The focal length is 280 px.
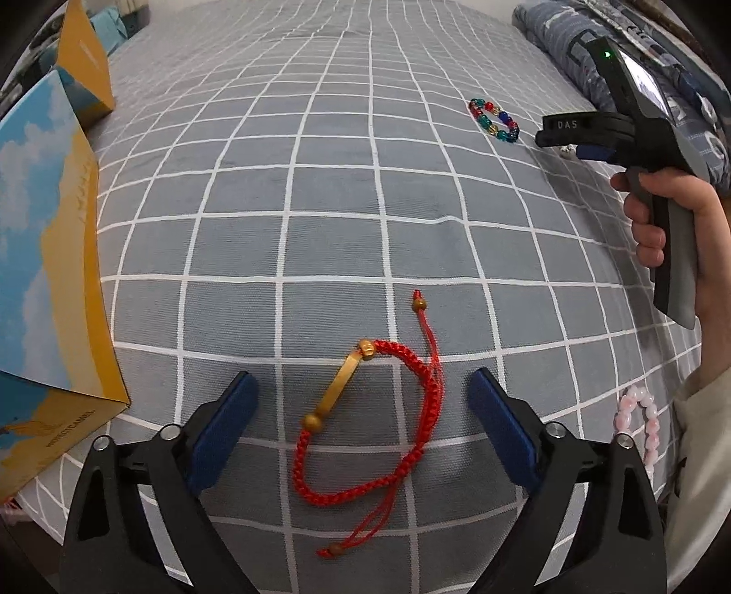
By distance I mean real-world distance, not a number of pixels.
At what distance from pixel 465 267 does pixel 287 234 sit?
0.296 ft

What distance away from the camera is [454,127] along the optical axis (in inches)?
7.64

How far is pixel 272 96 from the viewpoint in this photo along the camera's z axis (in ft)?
0.627

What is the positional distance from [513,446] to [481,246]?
0.105 metres

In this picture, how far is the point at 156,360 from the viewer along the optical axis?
10.1 cm

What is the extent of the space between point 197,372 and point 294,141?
5.89 inches

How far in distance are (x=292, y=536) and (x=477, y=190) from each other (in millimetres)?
207

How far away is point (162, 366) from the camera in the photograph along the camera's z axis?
0.330 feet

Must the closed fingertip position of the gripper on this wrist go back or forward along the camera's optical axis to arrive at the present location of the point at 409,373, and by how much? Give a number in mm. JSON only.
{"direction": "back", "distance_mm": 18}

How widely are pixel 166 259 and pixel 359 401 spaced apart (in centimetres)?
11.9

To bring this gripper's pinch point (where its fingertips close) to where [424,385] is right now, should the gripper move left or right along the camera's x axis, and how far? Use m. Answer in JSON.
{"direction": "right", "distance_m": 0.025}

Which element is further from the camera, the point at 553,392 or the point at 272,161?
the point at 272,161

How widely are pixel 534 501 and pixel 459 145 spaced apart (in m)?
0.216

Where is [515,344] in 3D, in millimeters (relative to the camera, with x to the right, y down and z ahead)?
(74, 22, 121)

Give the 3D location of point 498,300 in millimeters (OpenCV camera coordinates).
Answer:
(68, 0, 130)

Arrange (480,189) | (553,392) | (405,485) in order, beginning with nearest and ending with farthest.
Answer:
(405,485) → (553,392) → (480,189)

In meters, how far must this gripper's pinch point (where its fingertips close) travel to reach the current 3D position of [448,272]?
0.064

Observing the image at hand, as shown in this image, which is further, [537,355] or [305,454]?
[537,355]

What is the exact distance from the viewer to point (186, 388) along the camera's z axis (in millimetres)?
99

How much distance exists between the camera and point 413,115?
19.3cm

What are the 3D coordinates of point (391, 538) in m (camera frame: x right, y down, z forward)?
(0.011, 0.094, 0.080)

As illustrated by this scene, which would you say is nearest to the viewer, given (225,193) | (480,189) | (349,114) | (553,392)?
(553,392)

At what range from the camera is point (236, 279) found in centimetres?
12.0

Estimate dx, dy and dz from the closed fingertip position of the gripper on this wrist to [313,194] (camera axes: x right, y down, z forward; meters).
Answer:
(-0.027, -0.092, 0.012)

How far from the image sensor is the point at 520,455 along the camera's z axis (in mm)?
63

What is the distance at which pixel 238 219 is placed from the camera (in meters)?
0.131

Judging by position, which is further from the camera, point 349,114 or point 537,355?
point 349,114
